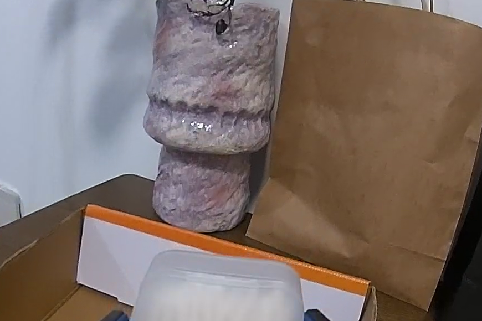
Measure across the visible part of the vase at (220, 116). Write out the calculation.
True size ~ 12.6 cm
Opposite edges: (147, 109), (270, 122)
Size in the image = sqrt((270 - 147)**2 + (122 - 109)**2) = 124 px
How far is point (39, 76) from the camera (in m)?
0.67
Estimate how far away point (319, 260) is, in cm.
40.7
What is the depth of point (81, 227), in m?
0.32
